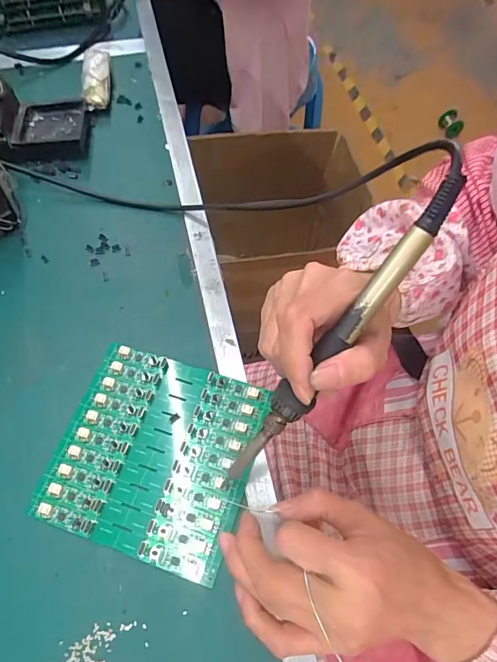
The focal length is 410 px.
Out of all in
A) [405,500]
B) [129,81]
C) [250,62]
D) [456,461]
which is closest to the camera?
[456,461]

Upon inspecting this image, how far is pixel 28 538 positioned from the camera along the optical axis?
0.779 feet

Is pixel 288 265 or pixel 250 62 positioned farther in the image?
pixel 250 62

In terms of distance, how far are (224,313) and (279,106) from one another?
0.931 meters

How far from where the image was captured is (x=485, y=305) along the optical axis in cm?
29.0

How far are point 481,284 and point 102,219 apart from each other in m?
0.320

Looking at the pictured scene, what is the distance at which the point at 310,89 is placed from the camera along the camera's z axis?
1.180 meters

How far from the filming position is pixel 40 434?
27.8 cm

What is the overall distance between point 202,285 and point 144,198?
0.119 metres

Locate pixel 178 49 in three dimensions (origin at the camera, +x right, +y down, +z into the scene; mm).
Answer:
(-155, -583, 957)

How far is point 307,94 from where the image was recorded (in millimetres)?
1172

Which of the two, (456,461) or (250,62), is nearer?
(456,461)

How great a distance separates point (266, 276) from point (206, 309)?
0.453 meters

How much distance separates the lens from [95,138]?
0.455m

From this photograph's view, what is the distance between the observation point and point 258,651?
214mm

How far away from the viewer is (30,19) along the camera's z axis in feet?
1.784

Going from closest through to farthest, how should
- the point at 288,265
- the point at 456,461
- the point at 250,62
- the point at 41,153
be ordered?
the point at 456,461 → the point at 41,153 → the point at 288,265 → the point at 250,62

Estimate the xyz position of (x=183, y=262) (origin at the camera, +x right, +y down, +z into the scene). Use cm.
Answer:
(-5.9, -5.8, 37.3)

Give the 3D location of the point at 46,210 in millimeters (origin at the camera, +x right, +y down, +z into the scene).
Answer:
(-194, -112, 396)

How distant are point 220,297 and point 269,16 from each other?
0.846m

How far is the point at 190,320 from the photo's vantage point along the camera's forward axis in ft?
1.122

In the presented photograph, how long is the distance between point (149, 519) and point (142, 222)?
0.884 feet

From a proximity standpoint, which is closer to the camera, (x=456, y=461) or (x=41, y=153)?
(x=456, y=461)
